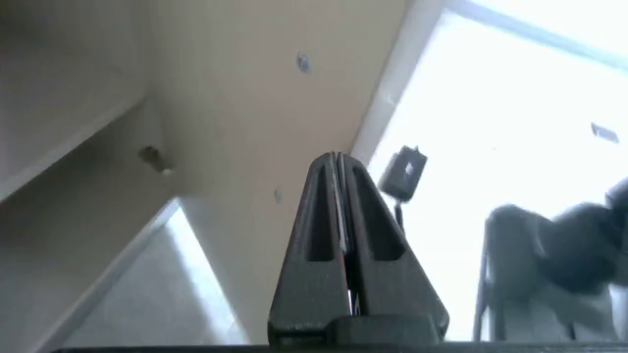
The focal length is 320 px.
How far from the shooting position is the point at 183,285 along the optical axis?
0.693m

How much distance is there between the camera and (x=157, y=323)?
0.637m

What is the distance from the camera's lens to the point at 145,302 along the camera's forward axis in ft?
2.097
